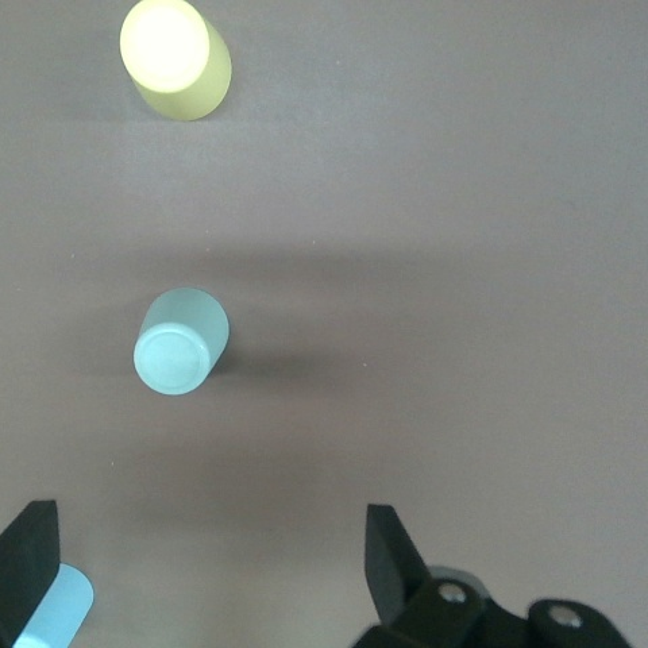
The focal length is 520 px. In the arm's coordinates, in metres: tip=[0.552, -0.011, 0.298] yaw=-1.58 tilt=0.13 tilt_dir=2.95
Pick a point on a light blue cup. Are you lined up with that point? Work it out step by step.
Light blue cup: at (181, 344)
Spot straight below the gripper: (243, 309)
Error right in the image ≈ -0.044 m
Error up in the image ≈ -0.008 m
Image right, in the arm's axes = (cos(yaw), sin(yaw)) = (cos(-1.58), sin(-1.58)) = (-0.009, -1.000)
Image up, in the arm's axes = (-sin(yaw), cos(yaw)) = (1.000, -0.009)
Move = error right × image right + error up × image up = -0.044 × (-0.009, -1.000) + (-0.008) × (1.000, -0.009) = (-0.008, 0.044) m
Goal = tip + move = (0.552, -0.011) + (-0.008, 0.044) = (0.544, 0.033) m
Distance to move = √((-0.008)² + 0.044²) = 0.045 m
Lined up (within 0.02 m)? 0.045 ≥ 0.02, so no
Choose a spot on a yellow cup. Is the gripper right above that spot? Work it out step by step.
Yellow cup: at (174, 53)
Spot straight below the gripper: (243, 309)
Error right in the image ≈ -0.039 m
Error up in the image ≈ 0.185 m
Image right, in the arm's axes = (cos(yaw), sin(yaw)) = (cos(-1.58), sin(-1.58)) = (-0.009, -1.000)
Image up, in the arm's axes = (-sin(yaw), cos(yaw)) = (1.000, -0.009)
Move = error right × image right + error up × image up = -0.039 × (-0.009, -1.000) + 0.185 × (1.000, -0.009) = (0.185, 0.037) m
Goal = tip + move = (0.552, -0.011) + (0.185, 0.037) = (0.737, 0.026) m
Distance to move = √(0.185² + 0.037²) = 0.189 m
Lined up (within 0.02 m)? 0.189 ≥ 0.02, so no
